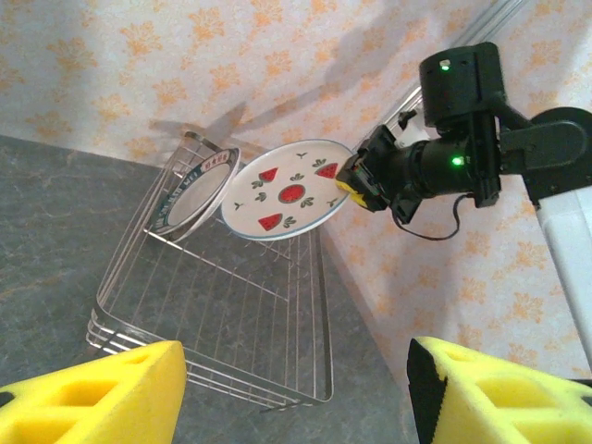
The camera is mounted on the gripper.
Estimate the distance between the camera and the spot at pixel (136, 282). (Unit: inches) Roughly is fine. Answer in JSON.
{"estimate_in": 20}
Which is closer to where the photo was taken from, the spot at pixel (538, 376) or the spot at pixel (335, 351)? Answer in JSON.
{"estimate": "spot at pixel (538, 376)"}
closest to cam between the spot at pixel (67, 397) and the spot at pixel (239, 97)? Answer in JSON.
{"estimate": "spot at pixel (67, 397)"}
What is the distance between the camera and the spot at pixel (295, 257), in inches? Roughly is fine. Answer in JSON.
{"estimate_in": 32}
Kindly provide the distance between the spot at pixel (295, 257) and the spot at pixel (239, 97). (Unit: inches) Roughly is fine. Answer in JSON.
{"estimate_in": 14}
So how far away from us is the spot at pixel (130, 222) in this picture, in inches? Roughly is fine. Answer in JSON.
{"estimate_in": 23}
